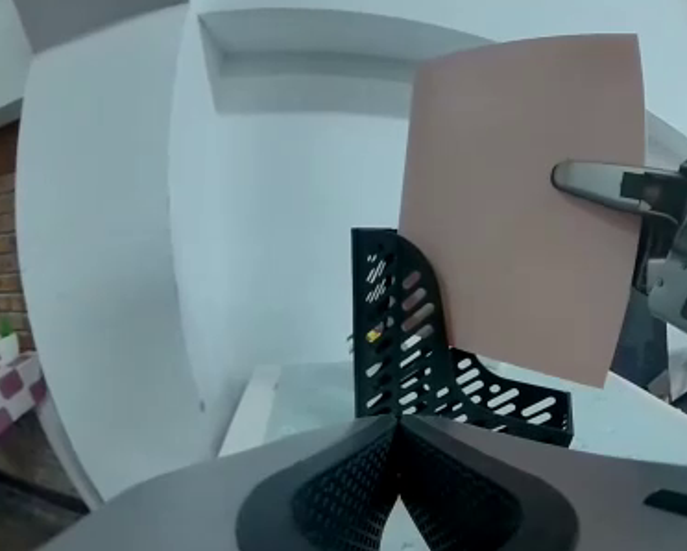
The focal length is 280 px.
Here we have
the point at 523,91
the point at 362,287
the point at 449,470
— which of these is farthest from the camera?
the point at 362,287

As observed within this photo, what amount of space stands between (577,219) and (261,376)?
61.0 cm

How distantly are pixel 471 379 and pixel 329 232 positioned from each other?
1.431 ft

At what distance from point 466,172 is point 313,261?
445 millimetres

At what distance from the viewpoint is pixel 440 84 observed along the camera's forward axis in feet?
0.84

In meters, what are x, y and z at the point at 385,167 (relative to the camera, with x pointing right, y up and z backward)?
(0.091, 0.251, -0.616)

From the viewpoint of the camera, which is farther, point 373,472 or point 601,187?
point 601,187

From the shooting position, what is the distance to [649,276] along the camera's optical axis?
13.2 centimetres

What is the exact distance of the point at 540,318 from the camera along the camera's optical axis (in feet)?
0.67

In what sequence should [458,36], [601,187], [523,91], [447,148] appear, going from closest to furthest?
[601,187] → [523,91] → [447,148] → [458,36]

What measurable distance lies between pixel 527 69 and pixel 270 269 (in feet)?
1.94

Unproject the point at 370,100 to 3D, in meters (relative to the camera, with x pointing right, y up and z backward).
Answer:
(0.050, 0.406, -0.585)

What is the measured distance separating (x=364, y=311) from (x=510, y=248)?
6.93 inches

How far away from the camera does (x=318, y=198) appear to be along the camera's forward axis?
620 millimetres

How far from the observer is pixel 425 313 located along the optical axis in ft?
0.90

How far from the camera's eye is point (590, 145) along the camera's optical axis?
6.30 inches

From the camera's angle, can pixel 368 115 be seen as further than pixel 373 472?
Yes

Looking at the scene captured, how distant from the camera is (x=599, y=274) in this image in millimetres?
167

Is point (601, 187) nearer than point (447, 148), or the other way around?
point (601, 187)

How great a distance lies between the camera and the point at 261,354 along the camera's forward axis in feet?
2.21

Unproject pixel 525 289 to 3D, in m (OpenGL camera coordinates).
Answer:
(0.160, -0.013, -0.213)

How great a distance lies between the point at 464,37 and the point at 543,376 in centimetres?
75.5

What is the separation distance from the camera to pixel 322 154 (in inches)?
23.75
